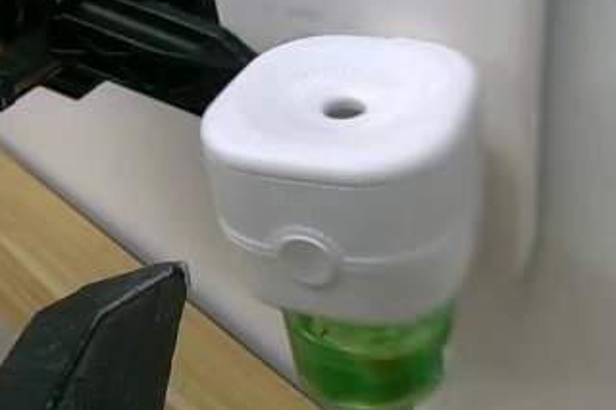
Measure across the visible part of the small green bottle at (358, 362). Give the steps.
Physical size ≈ 3.8 cm
Opposite edges: (297, 365), (443, 358)
Size in pixels = √((443 − 297)² + (365 − 358)²) = 146 px
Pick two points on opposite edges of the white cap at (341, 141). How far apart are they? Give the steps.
Physical size ≈ 6.7 cm
Opposite edges: (341, 37), (341, 318)
Size in pixels = 318 − 37 = 281 px
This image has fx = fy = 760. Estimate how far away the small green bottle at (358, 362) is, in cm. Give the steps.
Depth = focal length × physical size ÷ size in pixels = 760 × 3.8 ÷ 146 = 19.8 cm
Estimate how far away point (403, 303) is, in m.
0.161
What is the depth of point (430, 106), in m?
0.157
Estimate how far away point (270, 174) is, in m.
0.142
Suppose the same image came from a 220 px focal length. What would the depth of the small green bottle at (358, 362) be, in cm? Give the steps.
Depth = focal length × physical size ÷ size in pixels = 220 × 3.8 ÷ 146 = 5.7 cm
